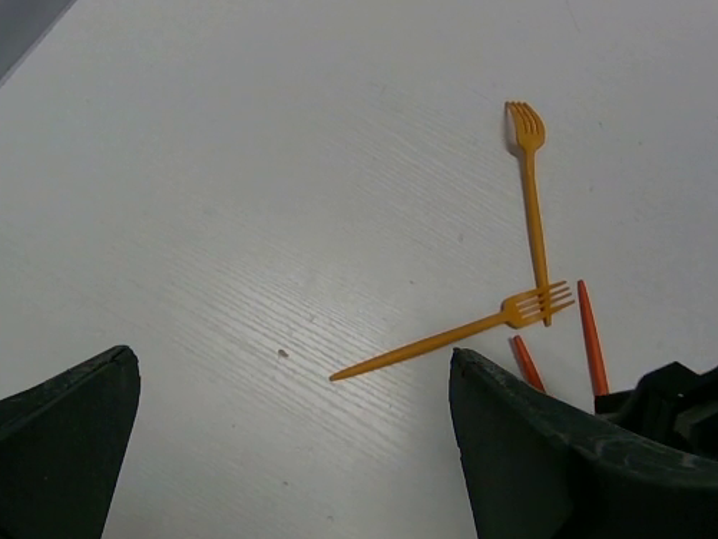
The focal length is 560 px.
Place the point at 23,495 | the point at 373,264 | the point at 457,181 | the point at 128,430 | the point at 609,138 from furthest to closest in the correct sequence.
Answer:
the point at 609,138
the point at 457,181
the point at 373,264
the point at 128,430
the point at 23,495

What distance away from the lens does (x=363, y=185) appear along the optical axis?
0.401m

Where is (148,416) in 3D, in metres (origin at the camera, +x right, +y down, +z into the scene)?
(-0.126, 0.088, 0.322)

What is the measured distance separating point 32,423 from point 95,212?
0.958 ft

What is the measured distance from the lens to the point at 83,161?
1.174ft

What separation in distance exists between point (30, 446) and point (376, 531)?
28.7 cm

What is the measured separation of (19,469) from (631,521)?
0.088m

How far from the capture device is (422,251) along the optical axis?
39.8cm

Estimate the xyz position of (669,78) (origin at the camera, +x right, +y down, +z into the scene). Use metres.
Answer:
(0.261, -0.160, 0.502)

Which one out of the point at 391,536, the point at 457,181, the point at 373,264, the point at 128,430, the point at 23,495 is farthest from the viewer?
the point at 457,181

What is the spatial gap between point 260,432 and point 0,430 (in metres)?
0.264

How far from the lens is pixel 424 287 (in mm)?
390

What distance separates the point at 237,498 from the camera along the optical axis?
1.054 ft

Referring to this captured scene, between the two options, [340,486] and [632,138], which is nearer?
[340,486]

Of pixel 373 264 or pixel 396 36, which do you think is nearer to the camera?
pixel 373 264

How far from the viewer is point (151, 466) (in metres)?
0.315

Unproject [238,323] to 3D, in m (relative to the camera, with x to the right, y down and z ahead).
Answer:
(-0.077, 0.034, 0.352)

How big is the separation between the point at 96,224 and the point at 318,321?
0.155 m

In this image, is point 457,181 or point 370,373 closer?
point 370,373

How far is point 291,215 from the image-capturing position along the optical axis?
382 millimetres

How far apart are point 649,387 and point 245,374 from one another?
0.715 ft

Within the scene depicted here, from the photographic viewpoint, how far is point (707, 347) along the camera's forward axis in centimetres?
43.3

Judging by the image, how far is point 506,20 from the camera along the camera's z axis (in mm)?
477
